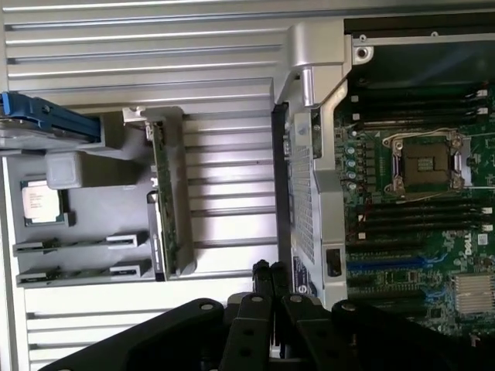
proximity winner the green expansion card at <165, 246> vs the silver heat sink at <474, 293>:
the green expansion card
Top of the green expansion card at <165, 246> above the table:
8.1 cm
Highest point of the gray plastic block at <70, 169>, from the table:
14.6 cm
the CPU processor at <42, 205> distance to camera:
35.5 cm
